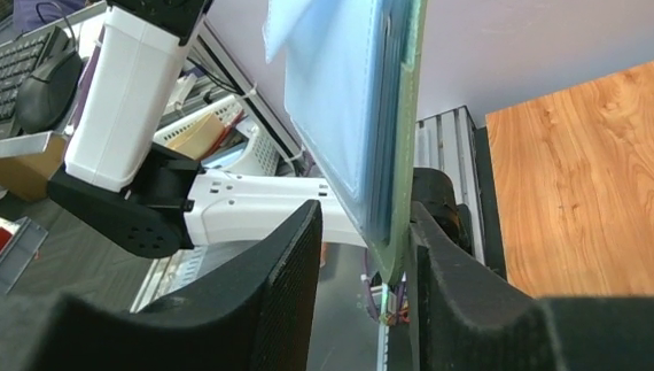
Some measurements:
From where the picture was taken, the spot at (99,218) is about 461 mm away.
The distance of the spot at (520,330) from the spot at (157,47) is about 363 mm.
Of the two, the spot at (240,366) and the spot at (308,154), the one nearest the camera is the spot at (240,366).
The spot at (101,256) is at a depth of 2881 mm.
